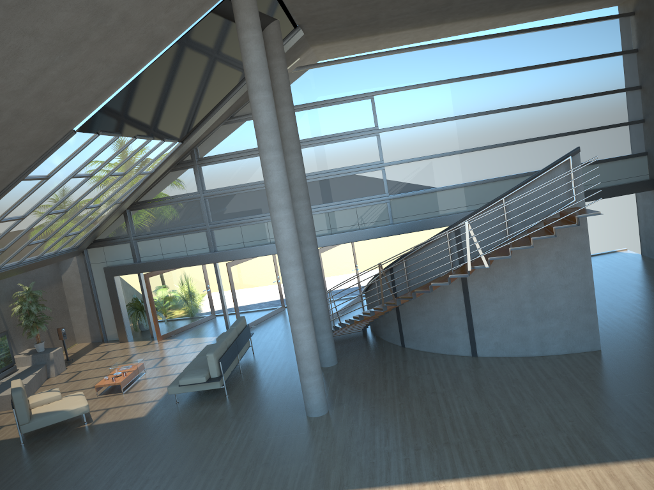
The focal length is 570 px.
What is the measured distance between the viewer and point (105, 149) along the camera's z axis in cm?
1056

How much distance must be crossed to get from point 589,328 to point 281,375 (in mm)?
5936

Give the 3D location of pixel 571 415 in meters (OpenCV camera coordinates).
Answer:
(3.45, 2.41, 7.98)

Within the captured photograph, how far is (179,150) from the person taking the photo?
1418 cm

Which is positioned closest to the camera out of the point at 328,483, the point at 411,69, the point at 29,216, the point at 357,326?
the point at 328,483

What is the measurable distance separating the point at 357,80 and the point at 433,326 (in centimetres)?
699

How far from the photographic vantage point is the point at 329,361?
11.6 meters

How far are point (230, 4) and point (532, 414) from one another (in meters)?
7.66

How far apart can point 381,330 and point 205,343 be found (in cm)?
503

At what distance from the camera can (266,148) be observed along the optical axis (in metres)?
8.78

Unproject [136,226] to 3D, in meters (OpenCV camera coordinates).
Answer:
(-5.45, -0.54, 16.19)

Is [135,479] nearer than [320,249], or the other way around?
[135,479]

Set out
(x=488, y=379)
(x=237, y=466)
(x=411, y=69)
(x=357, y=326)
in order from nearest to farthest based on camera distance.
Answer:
(x=237, y=466)
(x=488, y=379)
(x=357, y=326)
(x=411, y=69)

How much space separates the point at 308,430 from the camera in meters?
8.91

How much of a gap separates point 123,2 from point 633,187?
13687 millimetres

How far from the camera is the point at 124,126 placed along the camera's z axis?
1031cm

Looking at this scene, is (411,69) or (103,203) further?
(411,69)

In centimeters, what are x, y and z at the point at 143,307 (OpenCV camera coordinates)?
(-573, 196, 1768)

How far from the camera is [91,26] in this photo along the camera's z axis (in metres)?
6.76

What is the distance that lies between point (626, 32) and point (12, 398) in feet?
54.8

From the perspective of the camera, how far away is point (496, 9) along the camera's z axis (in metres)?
13.8

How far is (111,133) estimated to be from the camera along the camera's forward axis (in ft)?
33.1

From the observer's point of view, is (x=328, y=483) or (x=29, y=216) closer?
(x=328, y=483)
